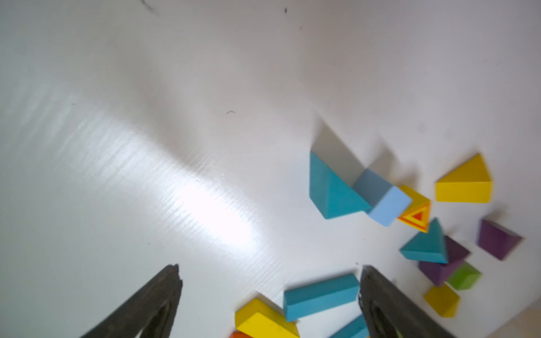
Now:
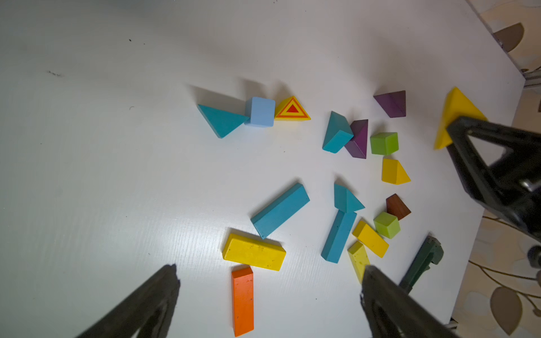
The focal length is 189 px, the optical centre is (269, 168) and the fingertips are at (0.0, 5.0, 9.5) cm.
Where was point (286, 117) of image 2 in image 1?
[407, 221]
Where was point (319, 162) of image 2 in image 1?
[385, 261]
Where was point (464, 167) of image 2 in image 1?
out of view
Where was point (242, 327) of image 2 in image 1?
out of view
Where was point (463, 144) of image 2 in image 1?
out of view
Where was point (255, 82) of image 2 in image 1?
[391, 153]
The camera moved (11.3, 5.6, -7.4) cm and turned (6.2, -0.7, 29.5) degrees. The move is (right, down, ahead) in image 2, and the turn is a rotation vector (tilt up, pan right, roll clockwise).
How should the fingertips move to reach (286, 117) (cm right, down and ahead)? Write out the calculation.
Match in image 1: (407, 221)
Lens distortion: small
Without the rotation = (407, 221) rotated by (-6.2, 0.7, -29.5) degrees = (426, 165)
Disparity in x = 426 − 286 = 140 px
Pixels from centre = 426 − 269 = 157 px
Depth = (focal length × move right − pixels from centre × move ahead) ÷ disparity = (189 × 11.3 − 157 × (-7.4)) ÷ 140 = (2135.7 − (-1161.8)) ÷ 140 = 3297.5 ÷ 140 = 23.6 cm
Right of the camera ≈ 2.1 cm
Down from the camera ≈ -6.0 cm
Offset = (right, down, depth) − fingertips = (2.1, -6.0, 23.6) − (0.0, 5.0, 9.5) = (2.1, -11.0, 14.1) cm
Between the fingers? no
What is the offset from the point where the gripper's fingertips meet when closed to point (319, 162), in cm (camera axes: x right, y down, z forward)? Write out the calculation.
Match in image 1: (385, 261)
Lens distortion: small
Without the rotation = (385, 261) rotated by (-6.2, 0.7, -29.5) degrees = (431, 212)
Disparity in x = 431 − 319 = 112 px
Pixels from centre = 431 − 269 = 162 px
Depth = (focal length × move right − pixels from centre × move ahead) ÷ disparity = (189 × 11.3 − 162 × (-7.4)) ÷ 112 = (2135.7 − (-1198.8)) ÷ 112 = 3334.5 ÷ 112 = 29.8 cm
Right of the camera = (x − centre x) × depth ÷ focal length = (319 − 269) × 29.8 ÷ 189 = 7.9 cm
Down from the camera = (y − centre y) × depth ÷ focal length = (162 − 168) × 29.8 ÷ 189 = -0.9 cm
Offset = (right, down, depth) − fingertips = (7.9, -0.9, 29.8) − (0.0, 5.0, 9.5) = (7.9, -5.9, 20.3) cm
Between the fingers? no
